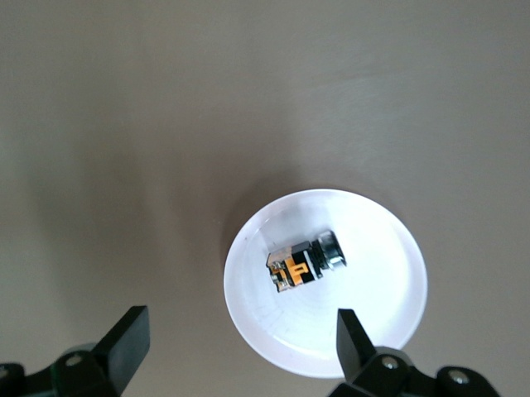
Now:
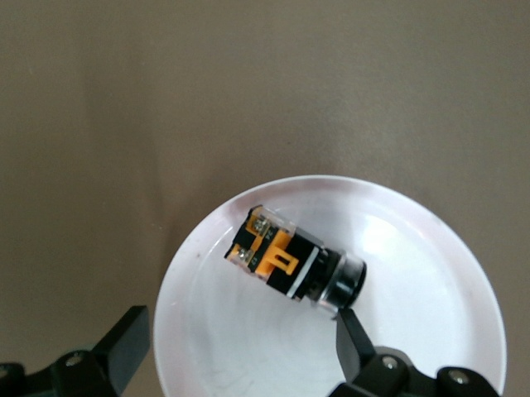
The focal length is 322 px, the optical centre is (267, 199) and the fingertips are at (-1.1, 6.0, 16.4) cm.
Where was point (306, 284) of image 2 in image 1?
[317, 265]
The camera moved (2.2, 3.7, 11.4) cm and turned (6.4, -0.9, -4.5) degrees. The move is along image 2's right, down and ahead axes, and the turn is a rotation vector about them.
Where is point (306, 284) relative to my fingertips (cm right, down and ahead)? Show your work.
Same point in image 1: (317, 265)
Lens distortion: too large to triangulate
Depth by eye ~ 15.2 cm
Right of the camera = (x - centre x) * depth / focal length = (306 - 267) * 15.2 / 322 = 1.8 cm
Down from the camera = (y - centre y) * depth / focal length = (284 - 199) * 15.2 / 322 = 4.0 cm
From the fingertips = (right, down, depth) - fingertips = (1.8, 4.0, 15.2) - (-1.1, 6.0, 16.4) = (2.9, -2.0, -1.2) cm
If I closed now, would that point be between the fingertips? no
